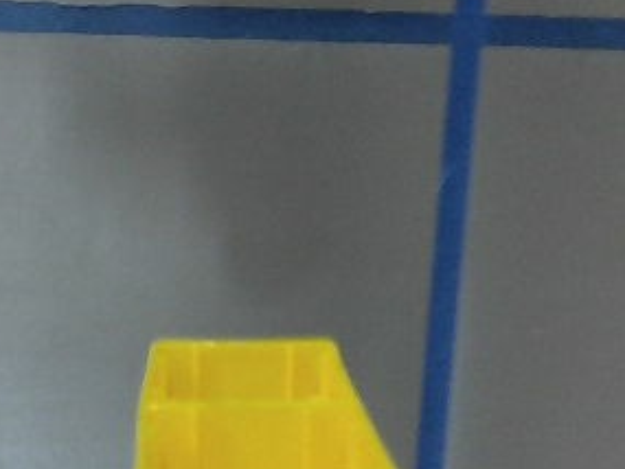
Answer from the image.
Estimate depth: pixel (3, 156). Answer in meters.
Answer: 0.314 m
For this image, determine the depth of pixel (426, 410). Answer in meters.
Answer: 0.351 m
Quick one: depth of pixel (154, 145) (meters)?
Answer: 0.321 m
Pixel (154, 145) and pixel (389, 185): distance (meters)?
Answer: 0.077 m
